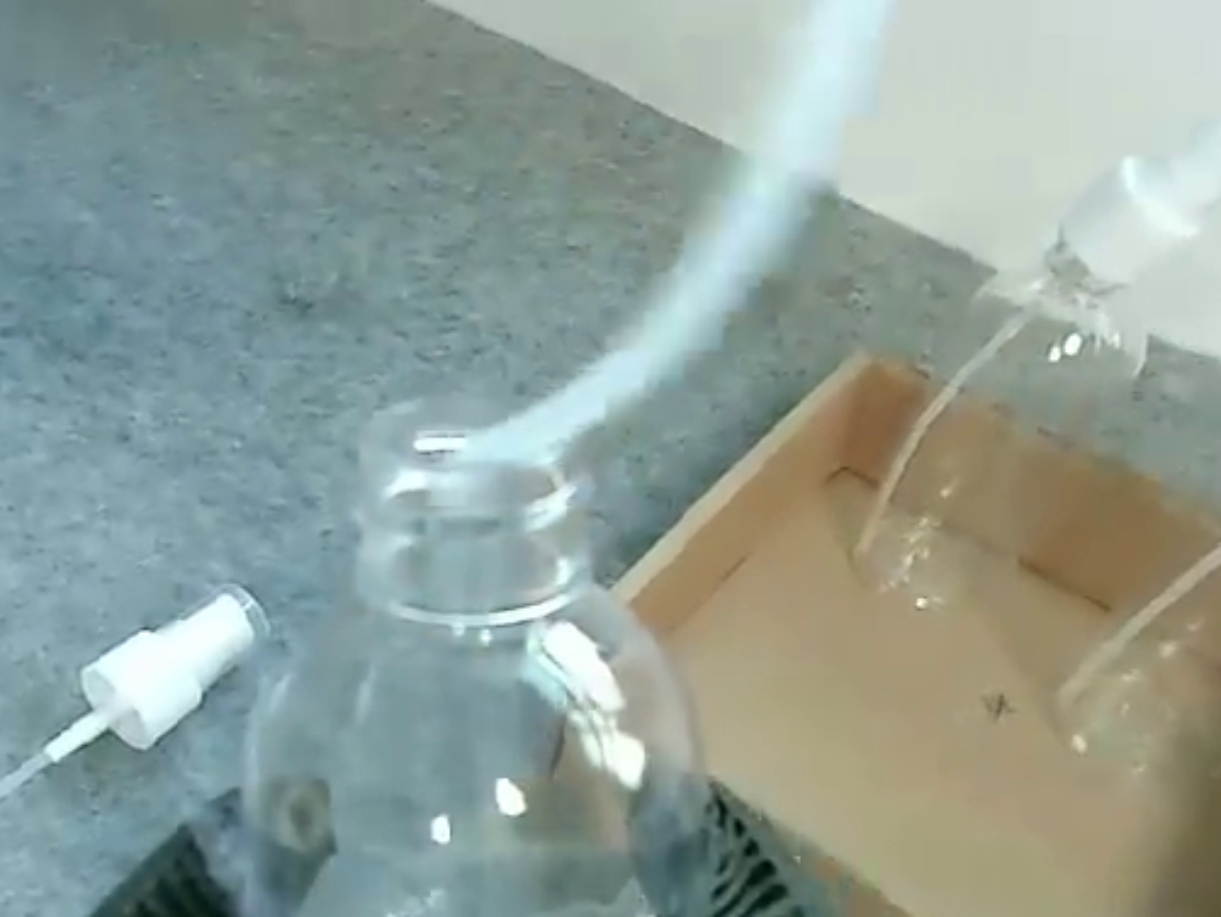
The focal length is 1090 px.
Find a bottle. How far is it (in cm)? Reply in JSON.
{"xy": [1042, 341], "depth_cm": 25.1}
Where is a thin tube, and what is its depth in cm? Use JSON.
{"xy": [750, 229], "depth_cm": 43.4}
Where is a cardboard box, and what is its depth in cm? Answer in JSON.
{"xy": [1059, 913], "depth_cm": 24.7}
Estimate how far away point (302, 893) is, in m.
0.105
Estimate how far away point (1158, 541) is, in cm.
29.1
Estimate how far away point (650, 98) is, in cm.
49.3
